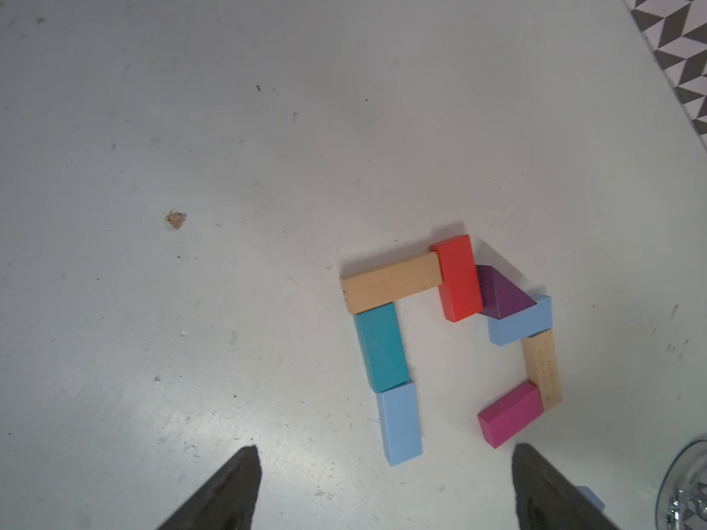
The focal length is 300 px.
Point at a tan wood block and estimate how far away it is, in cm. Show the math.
Location: (373, 289)
Edge pixels: (345, 297), (440, 268)
Apparent size = √((440 - 345)² + (297 - 268)²) = 99 px
Real size ≈ 7.9 cm
Depth = focal length × real size / apparent size = 300 × 7.9 / 99 = 23.9 cm
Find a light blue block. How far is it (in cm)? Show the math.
Location: (529, 322)
Edge pixels: (488, 331), (551, 308)
Apparent size = √((551 - 488)² + (331 - 308)²) = 67 px
Real size ≈ 6.5 cm
Depth = focal length × real size / apparent size = 300 × 6.5 / 67 = 29.1 cm
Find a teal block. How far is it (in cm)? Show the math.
Location: (379, 333)
Edge pixels: (373, 308), (391, 388)
Apparent size = √((391 - 373)² + (388 - 308)²) = 82 px
Real size ≈ 6.1 cm
Depth = focal length × real size / apparent size = 300 × 6.1 / 82 = 22.3 cm
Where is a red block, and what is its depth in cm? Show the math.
Location: (458, 289)
Edge pixels: (449, 238), (465, 317)
Apparent size = √((465 - 449)² + (317 - 238)²) = 81 px
Real size ≈ 6.2 cm
Depth = focal length × real size / apparent size = 300 × 6.2 / 81 = 23.0 cm
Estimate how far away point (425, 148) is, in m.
0.24
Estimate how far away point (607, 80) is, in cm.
29.9
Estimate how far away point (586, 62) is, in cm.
28.8
